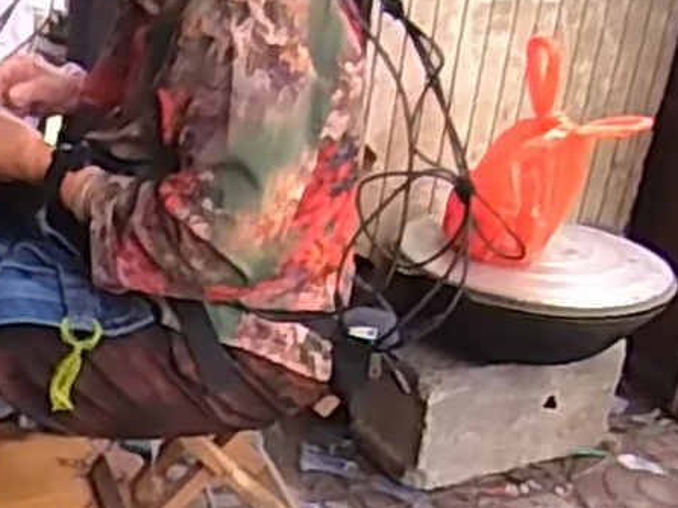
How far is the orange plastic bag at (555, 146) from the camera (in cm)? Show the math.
Opposite edges: (561, 75), (442, 226)
True size ~ 24.9 cm
Apparent size = sqrt((561 - 442)**2 + (226 - 75)**2) = 192 px
Focal length ~ 1060 px
Distance = focal length * true size / apparent size = 1060 * 24.9 / 192 = 137.5 cm
